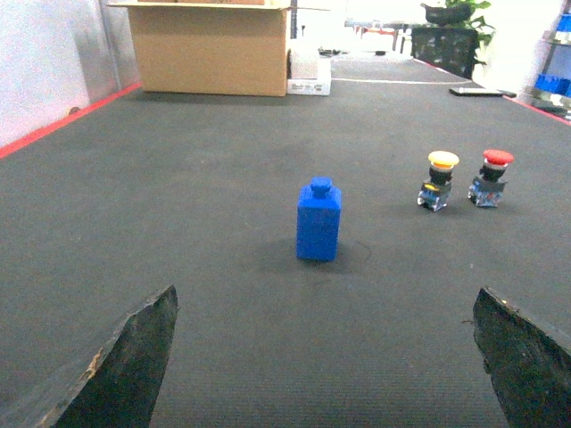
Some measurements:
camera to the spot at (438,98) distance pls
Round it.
About 120 cm

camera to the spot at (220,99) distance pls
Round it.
About 108 cm

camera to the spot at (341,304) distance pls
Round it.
About 36 cm

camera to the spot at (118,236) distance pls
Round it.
About 45 cm

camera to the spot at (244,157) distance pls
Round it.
About 68 cm

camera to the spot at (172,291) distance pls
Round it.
About 10 cm

